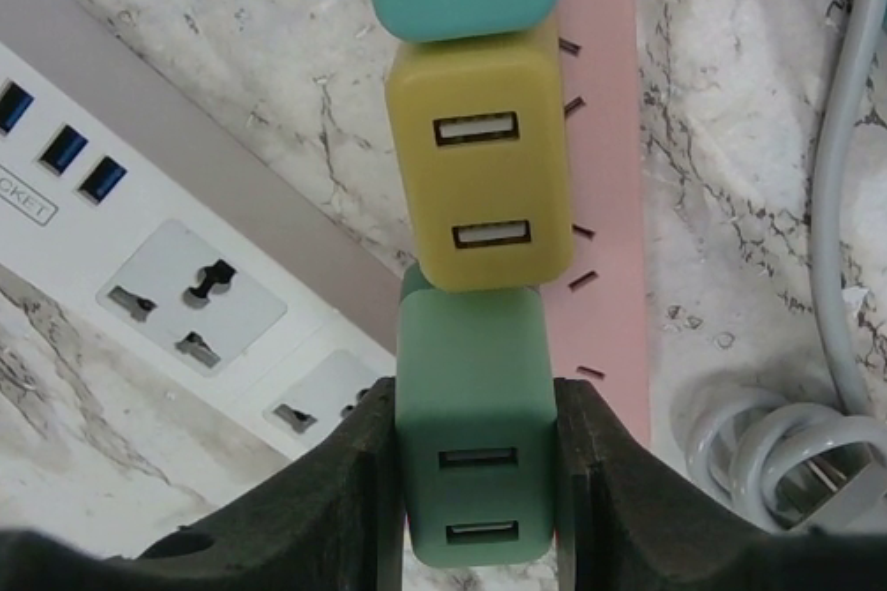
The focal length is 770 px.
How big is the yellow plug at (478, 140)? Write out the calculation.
Actual size ≈ 4.0 cm
Opposite edges: (469, 40), (492, 287)
Apparent size = sqrt((492 - 469)^2 + (287 - 40)^2) = 248 px
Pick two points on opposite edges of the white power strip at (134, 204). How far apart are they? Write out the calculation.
Actual size ≈ 5.6 cm
Opposite edges: (55, 296), (209, 117)
Apparent size = sqrt((209 - 55)^2 + (296 - 117)^2) = 236 px
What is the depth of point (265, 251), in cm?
17.5
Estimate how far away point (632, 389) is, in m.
0.200
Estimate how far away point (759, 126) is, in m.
0.188
